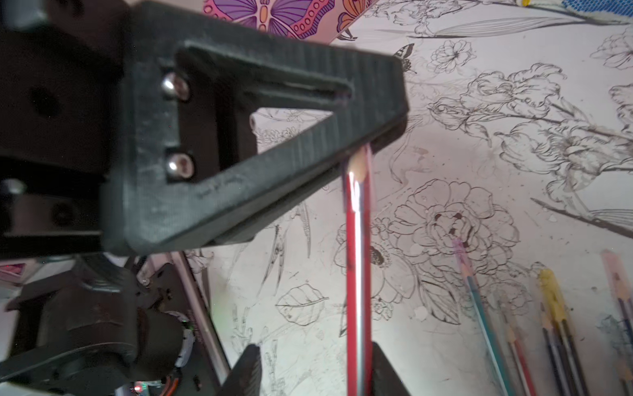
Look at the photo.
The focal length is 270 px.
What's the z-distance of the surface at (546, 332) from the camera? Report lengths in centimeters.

Around 21.2 centimeters.

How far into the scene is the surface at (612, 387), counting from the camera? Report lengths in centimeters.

19.0 centimeters or so.

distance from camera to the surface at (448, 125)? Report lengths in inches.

Depth: 13.2 inches.

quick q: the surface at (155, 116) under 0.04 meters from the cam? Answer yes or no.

no

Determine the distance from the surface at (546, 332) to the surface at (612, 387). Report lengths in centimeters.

Somewhere around 4.3 centimeters.

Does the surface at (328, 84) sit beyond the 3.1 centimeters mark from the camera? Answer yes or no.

yes

